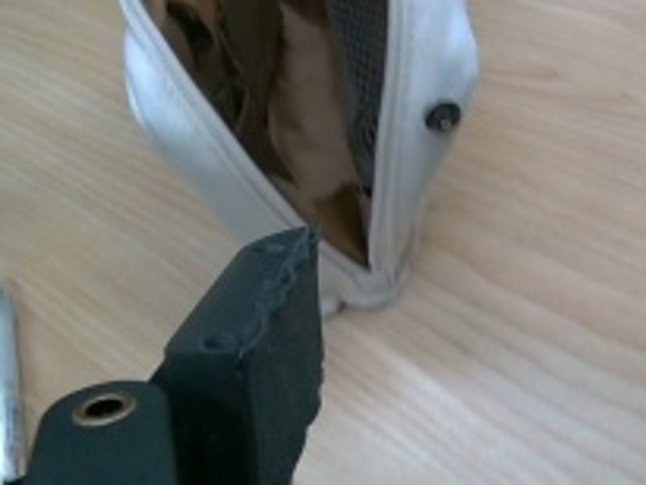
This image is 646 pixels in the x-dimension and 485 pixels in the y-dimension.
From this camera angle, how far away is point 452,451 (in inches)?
7.93

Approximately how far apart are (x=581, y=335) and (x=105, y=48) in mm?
296

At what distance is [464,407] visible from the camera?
209 millimetres

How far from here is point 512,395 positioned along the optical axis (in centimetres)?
20.8

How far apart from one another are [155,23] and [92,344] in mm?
126

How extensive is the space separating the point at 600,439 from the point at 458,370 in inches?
1.92

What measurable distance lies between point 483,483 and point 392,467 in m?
0.03

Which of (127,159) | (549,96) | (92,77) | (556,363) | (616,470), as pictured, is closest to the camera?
(616,470)

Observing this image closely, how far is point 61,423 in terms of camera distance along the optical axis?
7.0cm

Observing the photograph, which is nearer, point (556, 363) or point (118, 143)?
point (556, 363)

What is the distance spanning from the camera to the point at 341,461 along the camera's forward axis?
20.9 centimetres

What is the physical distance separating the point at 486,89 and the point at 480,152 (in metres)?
0.04

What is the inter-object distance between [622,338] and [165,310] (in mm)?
161

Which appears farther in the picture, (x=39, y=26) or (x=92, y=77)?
(x=39, y=26)

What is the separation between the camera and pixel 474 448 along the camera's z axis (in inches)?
7.88

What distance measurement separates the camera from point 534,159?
0.27 m

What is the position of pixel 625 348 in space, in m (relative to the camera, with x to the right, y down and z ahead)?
(0.097, 0.034, 0.207)

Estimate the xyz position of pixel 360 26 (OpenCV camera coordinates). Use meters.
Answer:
(0.014, -0.075, 0.238)

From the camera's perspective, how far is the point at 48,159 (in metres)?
0.34

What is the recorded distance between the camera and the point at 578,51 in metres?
0.30

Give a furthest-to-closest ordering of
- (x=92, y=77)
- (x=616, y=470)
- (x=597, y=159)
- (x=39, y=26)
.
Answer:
1. (x=39, y=26)
2. (x=92, y=77)
3. (x=597, y=159)
4. (x=616, y=470)

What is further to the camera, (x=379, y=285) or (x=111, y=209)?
(x=111, y=209)

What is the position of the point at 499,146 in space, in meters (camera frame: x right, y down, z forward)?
(0.074, -0.040, 0.277)
